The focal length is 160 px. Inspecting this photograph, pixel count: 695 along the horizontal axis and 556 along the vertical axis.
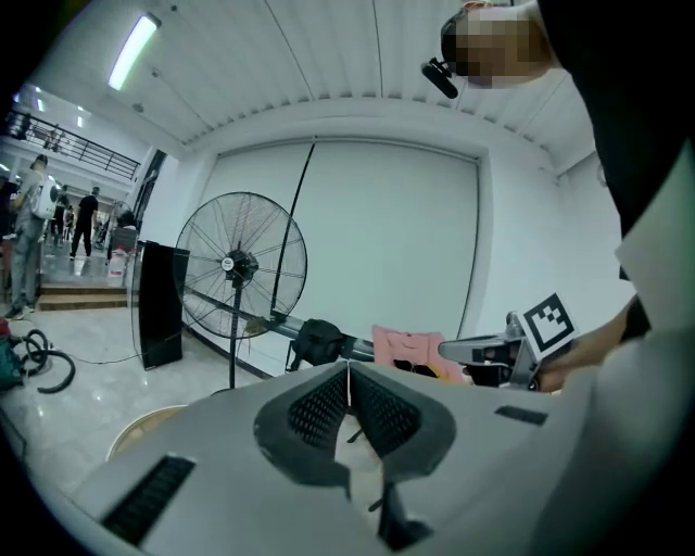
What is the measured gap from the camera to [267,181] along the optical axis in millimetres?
1766

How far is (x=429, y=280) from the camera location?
54.31 inches

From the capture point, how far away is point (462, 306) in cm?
130.9

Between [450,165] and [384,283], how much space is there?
1.487 m

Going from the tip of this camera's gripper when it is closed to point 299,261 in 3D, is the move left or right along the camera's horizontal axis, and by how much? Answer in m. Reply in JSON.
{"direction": "left", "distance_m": 0.277}

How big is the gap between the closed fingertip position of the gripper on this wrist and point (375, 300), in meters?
1.377

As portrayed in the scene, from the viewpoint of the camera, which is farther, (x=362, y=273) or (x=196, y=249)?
(x=362, y=273)

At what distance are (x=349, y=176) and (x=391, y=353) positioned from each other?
1697mm

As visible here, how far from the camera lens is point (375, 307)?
145.3 cm

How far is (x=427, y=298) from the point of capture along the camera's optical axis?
137.4cm

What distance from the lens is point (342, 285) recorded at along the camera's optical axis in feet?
4.984

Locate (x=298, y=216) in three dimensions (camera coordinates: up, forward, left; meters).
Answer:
(0.662, 1.644, 0.523)

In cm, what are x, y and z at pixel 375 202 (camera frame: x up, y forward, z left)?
(74.6, 150.3, -27.7)

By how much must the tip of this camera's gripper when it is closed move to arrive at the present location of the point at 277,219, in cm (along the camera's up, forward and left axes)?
(38.6, 74.5, 40.2)

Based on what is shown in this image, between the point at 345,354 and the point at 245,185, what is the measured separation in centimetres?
247.4

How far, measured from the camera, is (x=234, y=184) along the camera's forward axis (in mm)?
1902

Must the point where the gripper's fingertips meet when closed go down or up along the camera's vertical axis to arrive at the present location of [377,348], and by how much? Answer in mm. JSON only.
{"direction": "down", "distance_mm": 369}

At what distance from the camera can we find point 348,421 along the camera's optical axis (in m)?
1.124

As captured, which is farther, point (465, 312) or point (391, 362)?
point (465, 312)

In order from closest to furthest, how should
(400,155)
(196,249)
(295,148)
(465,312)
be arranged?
(196,249) < (465,312) < (400,155) < (295,148)

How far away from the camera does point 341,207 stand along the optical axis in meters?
1.562

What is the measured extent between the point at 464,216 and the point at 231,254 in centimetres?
193.0

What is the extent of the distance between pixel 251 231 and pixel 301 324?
1.179 meters

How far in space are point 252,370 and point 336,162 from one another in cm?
241.6

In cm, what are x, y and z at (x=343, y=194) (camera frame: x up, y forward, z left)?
(85.9, 156.6, 3.4)

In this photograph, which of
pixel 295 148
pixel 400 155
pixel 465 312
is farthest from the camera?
pixel 295 148

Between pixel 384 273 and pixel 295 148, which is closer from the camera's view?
pixel 384 273
